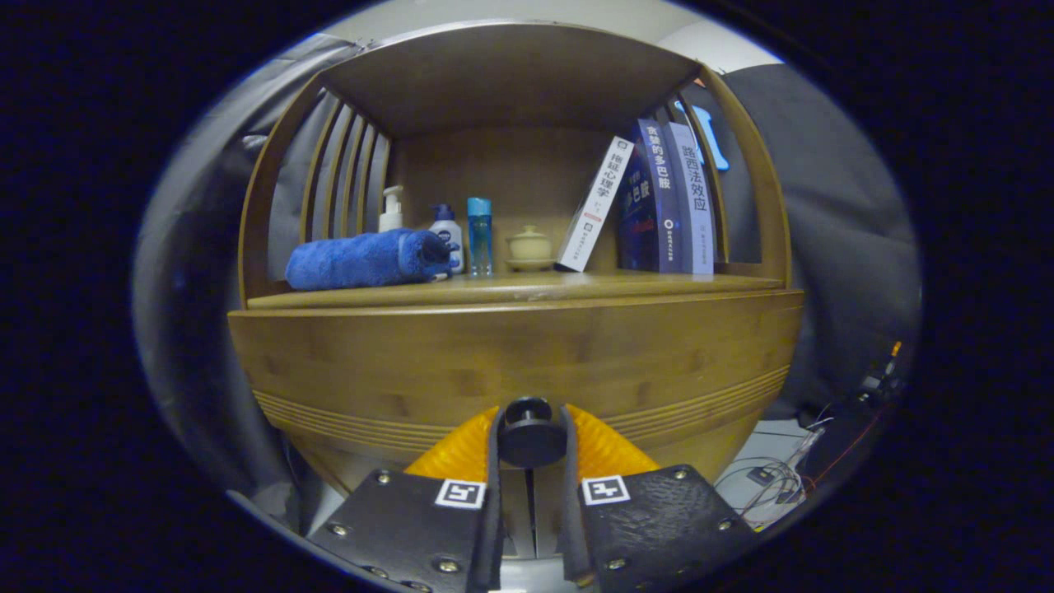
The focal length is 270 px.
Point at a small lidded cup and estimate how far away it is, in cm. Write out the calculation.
Location: (529, 247)
Edges: (508, 248), (552, 248)
Apparent span = 552 - 508 = 44 px
True span: about 6.7 cm
Distance from the camera = focal length * true span / apparent span = 270 * 6.7 / 44 = 41.1 cm
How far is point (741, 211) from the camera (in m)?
0.579
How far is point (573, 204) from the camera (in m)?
0.488
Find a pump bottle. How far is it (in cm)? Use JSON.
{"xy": [392, 210], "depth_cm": 38.2}
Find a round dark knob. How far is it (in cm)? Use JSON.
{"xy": [529, 432], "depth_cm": 11.6}
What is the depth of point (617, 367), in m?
0.152
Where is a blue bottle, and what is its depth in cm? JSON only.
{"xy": [480, 234], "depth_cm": 40.6}
